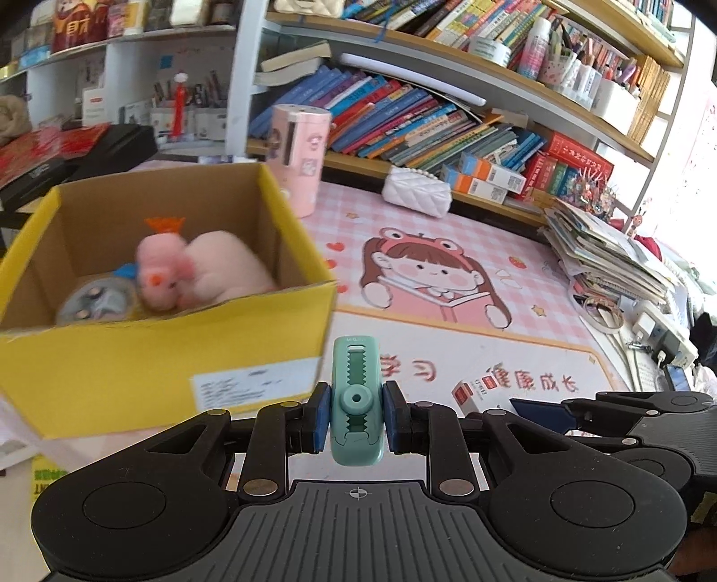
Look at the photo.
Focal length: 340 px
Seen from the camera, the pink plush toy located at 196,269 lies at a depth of 9.7 inches.
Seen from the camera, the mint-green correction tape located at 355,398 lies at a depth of 5.1 inches.
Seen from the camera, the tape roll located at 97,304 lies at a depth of 8.8 inches.
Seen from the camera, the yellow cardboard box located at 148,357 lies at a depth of 6.4 inches.
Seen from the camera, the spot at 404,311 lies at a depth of 15.0 inches.
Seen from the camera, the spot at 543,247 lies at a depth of 26.3 inches.
